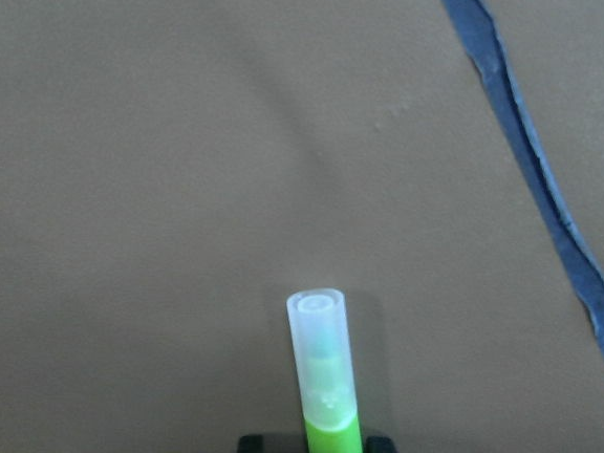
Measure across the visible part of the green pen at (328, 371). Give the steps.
Real size ≈ 1.5 cm
Opposite edges: (298, 375), (351, 369)
Apparent size = √((351 − 298)² + (375 − 369)²) = 53 px
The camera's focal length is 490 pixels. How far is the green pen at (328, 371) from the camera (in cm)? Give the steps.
Distance = focal length × real size ÷ apparent size = 490 × 1.5 ÷ 53 = 13.9 cm
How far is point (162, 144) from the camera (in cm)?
12.9
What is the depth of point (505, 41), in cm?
12.4
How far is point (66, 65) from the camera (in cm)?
12.4
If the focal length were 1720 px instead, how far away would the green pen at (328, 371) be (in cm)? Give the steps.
Distance = focal length × real size ÷ apparent size = 1720 × 1.5 ÷ 53 = 48.7 cm
